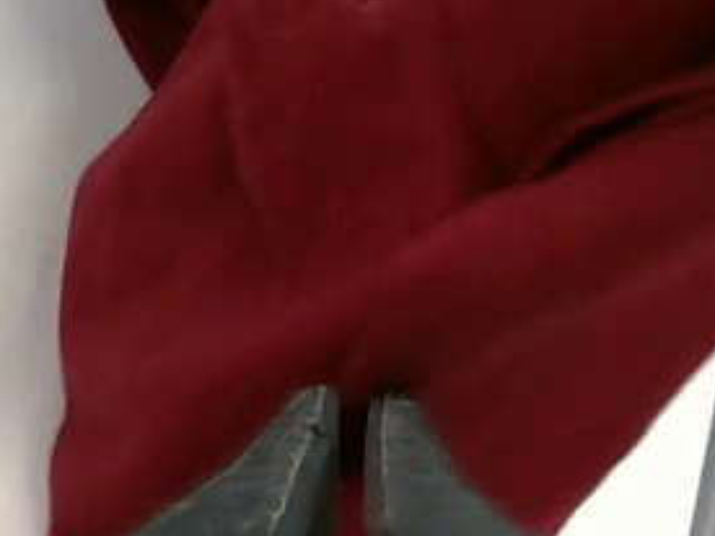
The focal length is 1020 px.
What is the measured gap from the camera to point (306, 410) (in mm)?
135

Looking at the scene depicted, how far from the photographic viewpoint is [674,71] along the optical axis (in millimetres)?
166

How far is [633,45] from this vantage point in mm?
170

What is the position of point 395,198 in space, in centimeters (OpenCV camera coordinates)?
(0.7, -1.3, 18.6)

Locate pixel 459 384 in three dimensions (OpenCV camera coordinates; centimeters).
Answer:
(1.6, 1.8, 15.4)

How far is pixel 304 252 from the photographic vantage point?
19.8 centimetres

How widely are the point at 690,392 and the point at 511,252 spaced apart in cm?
43.5

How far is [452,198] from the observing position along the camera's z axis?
0.590 ft

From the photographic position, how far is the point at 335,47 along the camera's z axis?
0.191 m

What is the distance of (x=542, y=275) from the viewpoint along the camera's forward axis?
153mm

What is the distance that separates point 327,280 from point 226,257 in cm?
4.1

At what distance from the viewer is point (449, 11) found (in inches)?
7.20

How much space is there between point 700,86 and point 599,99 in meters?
0.019

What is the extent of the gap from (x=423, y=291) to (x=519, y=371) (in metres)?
0.019

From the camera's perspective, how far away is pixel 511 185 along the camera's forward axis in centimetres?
17.7

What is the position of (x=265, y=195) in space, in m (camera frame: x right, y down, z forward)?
(-0.018, -0.014, 0.203)
